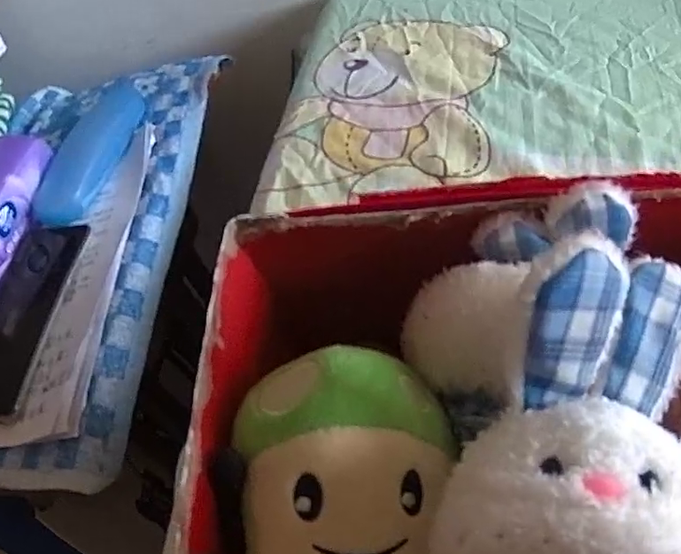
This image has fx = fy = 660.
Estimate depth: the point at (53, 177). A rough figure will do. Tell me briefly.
About 52 centimeters.
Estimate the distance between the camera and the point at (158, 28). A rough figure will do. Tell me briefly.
Looks like 68 centimeters.
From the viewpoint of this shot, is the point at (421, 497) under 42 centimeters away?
Yes
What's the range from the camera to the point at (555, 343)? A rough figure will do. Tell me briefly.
16 centimeters.
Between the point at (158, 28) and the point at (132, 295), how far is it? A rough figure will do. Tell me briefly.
About 37 centimeters, straight-line.
